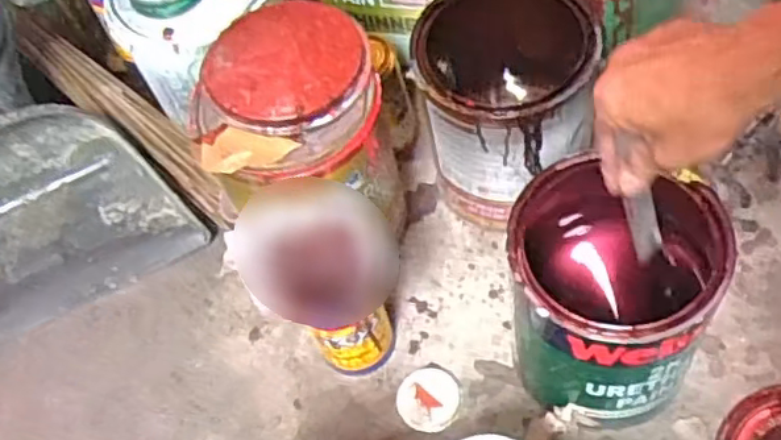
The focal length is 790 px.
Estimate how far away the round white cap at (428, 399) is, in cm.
73.9
